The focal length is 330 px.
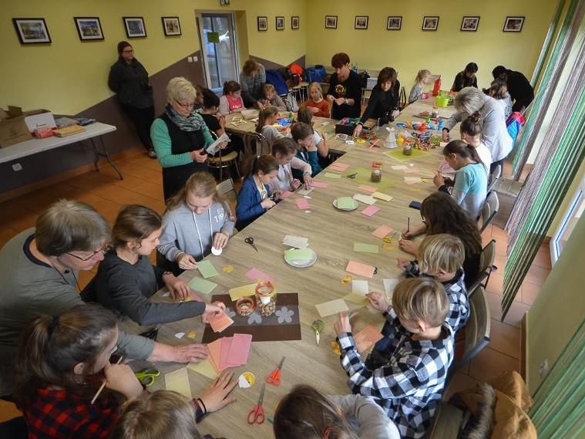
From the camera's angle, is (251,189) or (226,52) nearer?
(251,189)

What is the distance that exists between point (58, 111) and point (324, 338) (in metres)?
5.45

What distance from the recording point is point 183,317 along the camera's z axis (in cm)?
156

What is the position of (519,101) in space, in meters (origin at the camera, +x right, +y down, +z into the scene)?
(3.52, -1.84, 5.30)

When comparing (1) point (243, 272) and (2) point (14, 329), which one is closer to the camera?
(2) point (14, 329)

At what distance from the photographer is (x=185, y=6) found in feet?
19.9

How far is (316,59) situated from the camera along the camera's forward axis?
996 cm

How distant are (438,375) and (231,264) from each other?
1.22 metres

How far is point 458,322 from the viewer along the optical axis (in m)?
1.80

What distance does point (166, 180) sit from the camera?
3.03 metres

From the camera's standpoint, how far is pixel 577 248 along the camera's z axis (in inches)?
83.1

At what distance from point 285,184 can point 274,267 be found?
1.33 m

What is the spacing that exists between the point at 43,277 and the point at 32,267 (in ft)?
0.19

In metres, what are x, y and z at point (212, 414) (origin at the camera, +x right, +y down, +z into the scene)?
(-0.31, 0.74, 1.24)

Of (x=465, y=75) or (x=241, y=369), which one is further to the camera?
(x=465, y=75)

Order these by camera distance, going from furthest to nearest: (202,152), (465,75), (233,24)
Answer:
(233,24), (465,75), (202,152)

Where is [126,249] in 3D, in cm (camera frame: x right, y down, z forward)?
(-84, 15, 164)

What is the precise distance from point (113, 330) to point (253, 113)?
4429mm

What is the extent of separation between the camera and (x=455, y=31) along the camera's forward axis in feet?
26.5

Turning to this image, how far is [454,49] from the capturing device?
8267mm

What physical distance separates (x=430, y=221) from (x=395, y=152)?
72.0 inches

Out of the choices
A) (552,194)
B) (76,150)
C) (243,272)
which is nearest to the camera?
(243,272)

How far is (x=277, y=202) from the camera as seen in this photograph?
295 cm
